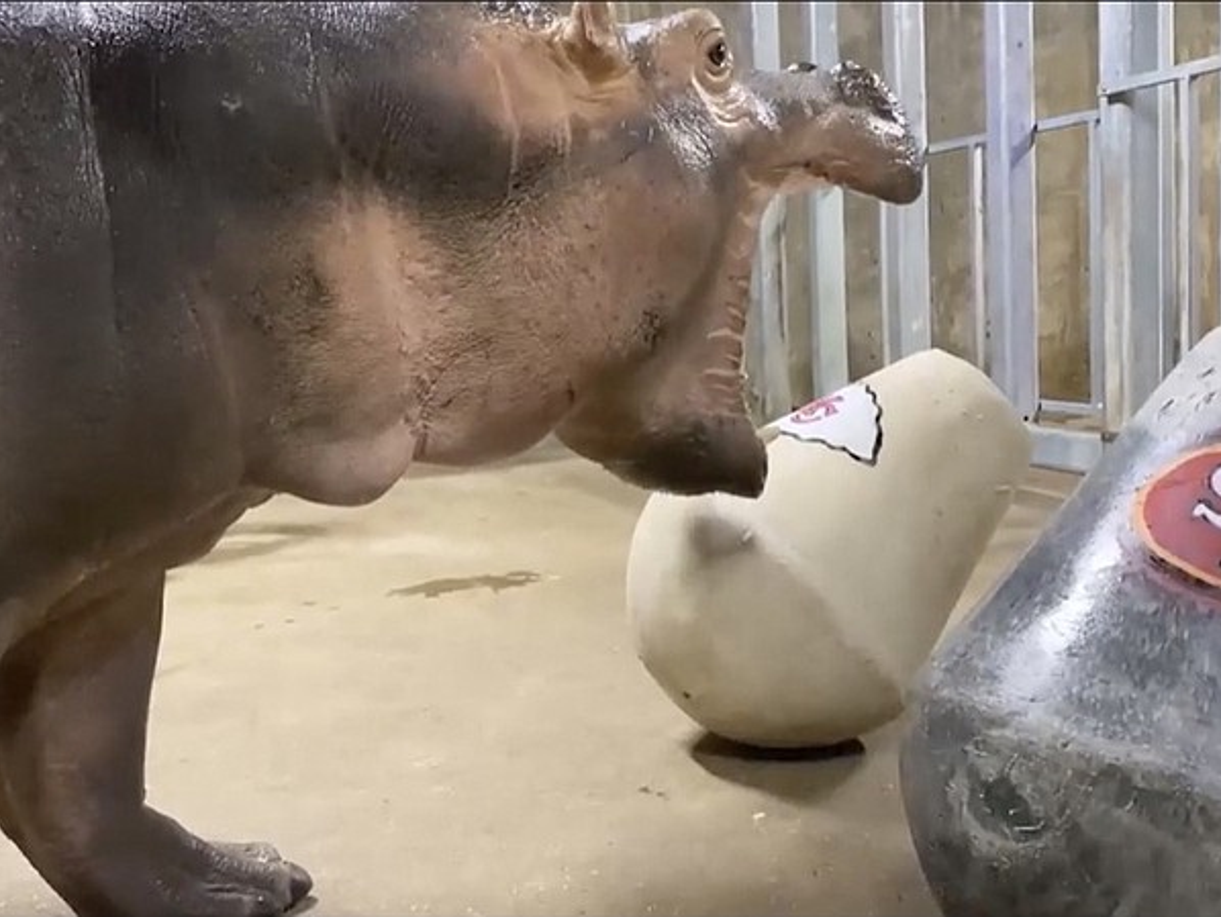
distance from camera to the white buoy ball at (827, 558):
3.93 m
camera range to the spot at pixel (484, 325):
3.03 m
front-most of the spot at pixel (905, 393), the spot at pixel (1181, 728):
the spot at pixel (1181, 728)
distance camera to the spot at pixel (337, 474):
2.97 m
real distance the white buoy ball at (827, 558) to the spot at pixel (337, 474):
1.16 m
